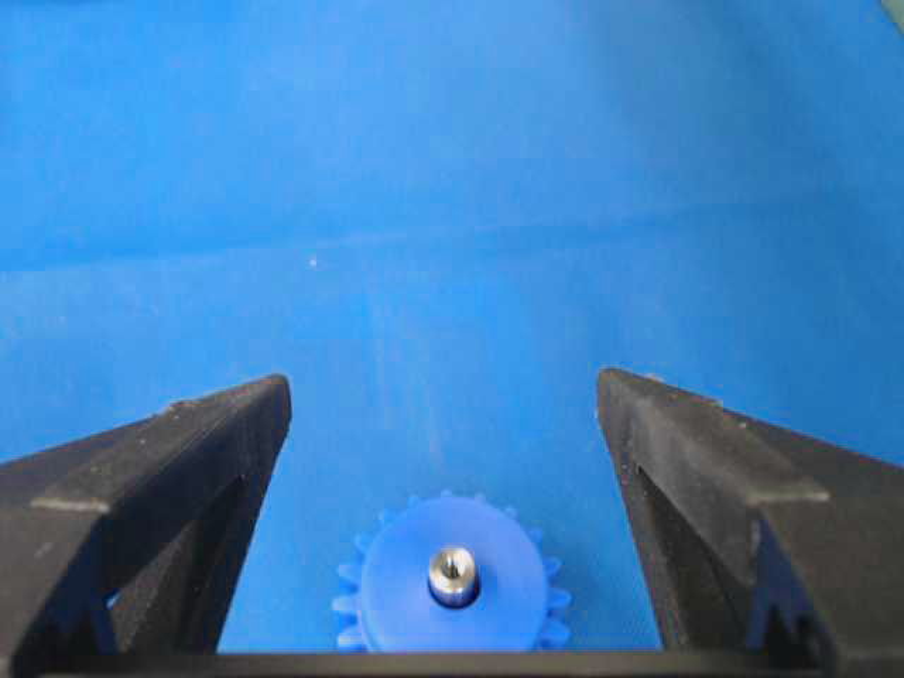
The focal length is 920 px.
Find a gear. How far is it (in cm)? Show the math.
Position in the image: (449, 578)
Edges: (337, 573), (558, 570)
Span in pixels = sqrt((558 - 337)^2 + (573 - 570)^2) = 221 px
True span: about 6.0 cm
Depth = focal length * true span / span in pixels = 920 * 6.0 / 221 = 25.0 cm
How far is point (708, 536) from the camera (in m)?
0.105
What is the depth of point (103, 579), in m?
0.090
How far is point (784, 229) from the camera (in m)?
0.360
